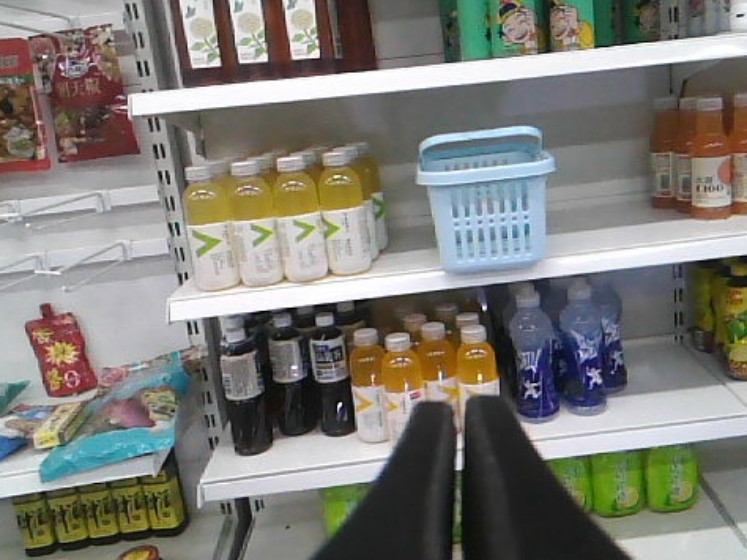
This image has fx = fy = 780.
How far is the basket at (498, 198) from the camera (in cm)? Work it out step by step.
True size ≈ 16.2 cm
Edges: (430, 206), (546, 193)
Size in the image = √((546 − 430)² + (206 − 193)²) = 117 px
Depth = focal length × true size / size in the image = 780 × 16.2 / 117 = 108.0 cm
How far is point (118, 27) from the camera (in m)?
1.322
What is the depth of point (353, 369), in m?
1.244
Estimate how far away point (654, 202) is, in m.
1.409
